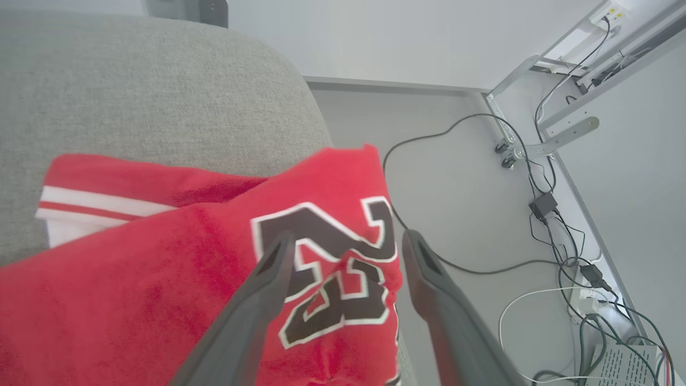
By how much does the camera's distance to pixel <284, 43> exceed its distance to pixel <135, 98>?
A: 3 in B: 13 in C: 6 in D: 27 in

B

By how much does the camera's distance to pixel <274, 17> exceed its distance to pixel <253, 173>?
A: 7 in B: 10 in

B

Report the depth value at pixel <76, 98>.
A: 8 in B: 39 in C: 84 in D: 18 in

A

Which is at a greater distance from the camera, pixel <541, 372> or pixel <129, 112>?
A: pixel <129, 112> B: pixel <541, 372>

B

